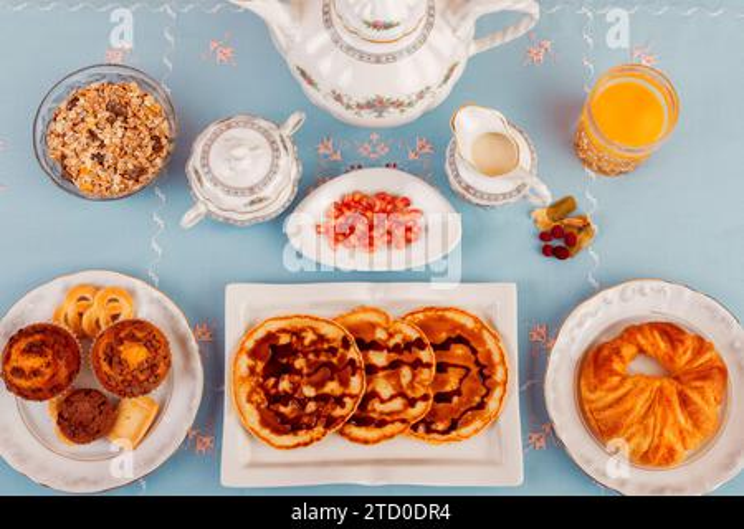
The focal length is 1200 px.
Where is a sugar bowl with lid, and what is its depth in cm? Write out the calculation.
Position in the image: (243, 171)
Edges: (181, 223), (305, 119)
Size in the image = √((305 − 181)² + (223 − 119)²) = 162 px
Real size ≈ 15.2 cm
Distance = focal length × real size / size in the image = 1200 × 15.2 / 162 = 112.6 cm
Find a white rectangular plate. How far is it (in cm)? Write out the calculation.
Position in the image: (397, 452)
Edges: (225, 386), (516, 402)
Size in the image = √((516 − 225)² + (402 − 386)²) = 291 px
Real size ≈ 28.3 cm
Distance = focal length × real size / size in the image = 1200 × 28.3 / 291 = 116.7 cm
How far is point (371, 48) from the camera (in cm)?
101.0
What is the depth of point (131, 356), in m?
1.121
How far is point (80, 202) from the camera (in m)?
1.208
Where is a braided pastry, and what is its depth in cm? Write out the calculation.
Position in the image: (650, 397)
Edges: (579, 390), (723, 395)
Size in the image = √((723 − 579)² + (395 − 390)²) = 144 px
Real size ≈ 13.8 cm
Distance = focal length × real size / size in the image = 1200 × 13.8 / 144 = 115.0 cm
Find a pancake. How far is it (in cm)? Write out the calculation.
Position in the image: (389, 376)
Edges: (386, 313), (389, 437)
Size in the image = √((389 − 386)² + (437 − 313)²) = 124 px
Real size ≈ 11.9 cm
Distance = focal length × real size / size in the image = 1200 × 11.9 / 124 = 115.2 cm
